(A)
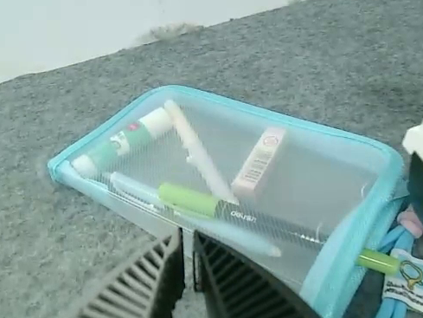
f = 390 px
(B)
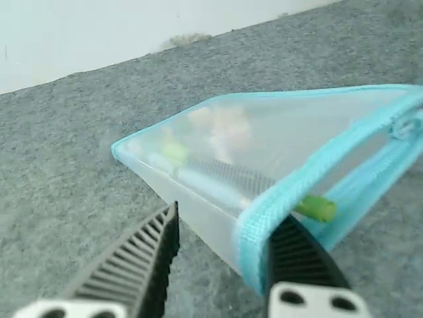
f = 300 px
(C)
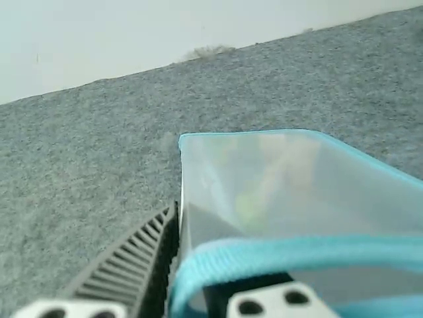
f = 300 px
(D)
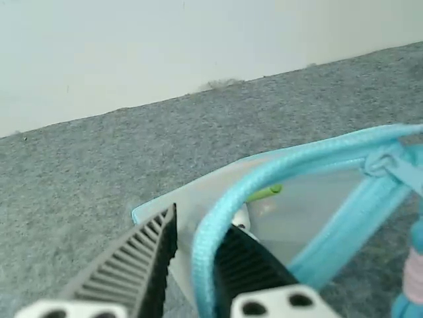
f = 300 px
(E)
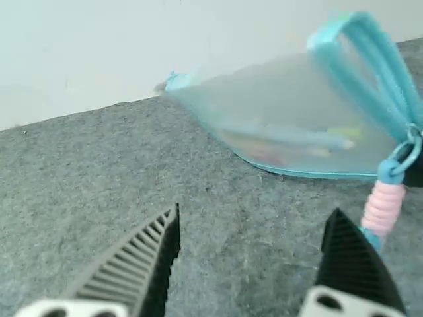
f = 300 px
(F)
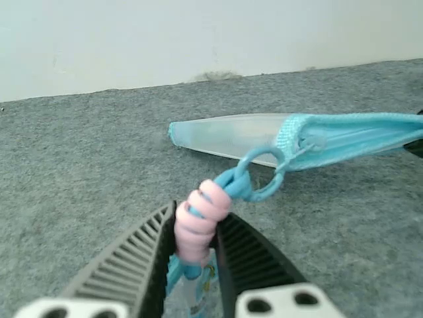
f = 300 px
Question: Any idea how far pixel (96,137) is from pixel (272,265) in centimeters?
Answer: Around 34.2 cm.

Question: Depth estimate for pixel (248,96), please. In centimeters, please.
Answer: 43.9 cm.

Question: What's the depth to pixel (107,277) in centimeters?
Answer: That's 8.3 cm.

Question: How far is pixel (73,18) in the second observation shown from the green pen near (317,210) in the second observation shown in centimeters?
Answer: Around 40.0 cm.

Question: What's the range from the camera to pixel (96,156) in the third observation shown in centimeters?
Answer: About 32.4 cm from the camera.

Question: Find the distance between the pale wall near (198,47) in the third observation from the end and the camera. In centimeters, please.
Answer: Estimated at 44.9 cm.

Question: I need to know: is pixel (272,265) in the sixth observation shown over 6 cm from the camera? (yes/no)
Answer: Yes.

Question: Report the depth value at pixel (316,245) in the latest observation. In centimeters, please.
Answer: It's roughly 24.2 cm from the lens.

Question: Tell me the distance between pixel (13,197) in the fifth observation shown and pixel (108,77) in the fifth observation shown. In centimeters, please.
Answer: Approximately 22.0 cm.

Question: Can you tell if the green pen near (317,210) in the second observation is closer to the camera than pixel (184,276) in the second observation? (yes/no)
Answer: Yes.

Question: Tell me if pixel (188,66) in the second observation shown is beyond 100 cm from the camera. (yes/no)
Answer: No.

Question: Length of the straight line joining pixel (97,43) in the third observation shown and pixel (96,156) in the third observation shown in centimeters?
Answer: They're about 18.2 cm apart.

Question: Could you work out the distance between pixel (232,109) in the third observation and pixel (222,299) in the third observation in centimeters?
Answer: I get 28.1 cm.

